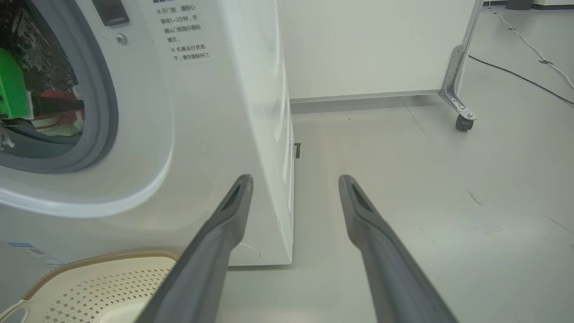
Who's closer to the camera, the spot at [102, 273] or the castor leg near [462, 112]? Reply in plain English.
Between the castor leg near [462, 112] and the spot at [102, 273], the nearer to the camera turns out to be the spot at [102, 273].
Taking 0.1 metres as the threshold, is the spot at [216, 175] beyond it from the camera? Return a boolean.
true
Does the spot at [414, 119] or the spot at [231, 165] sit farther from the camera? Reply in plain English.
From the camera's viewpoint, the farther of the spot at [414, 119] and the spot at [231, 165] is the spot at [414, 119].
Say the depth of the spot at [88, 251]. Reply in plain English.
The distance from the camera to the spot at [88, 251] is 0.405 metres.
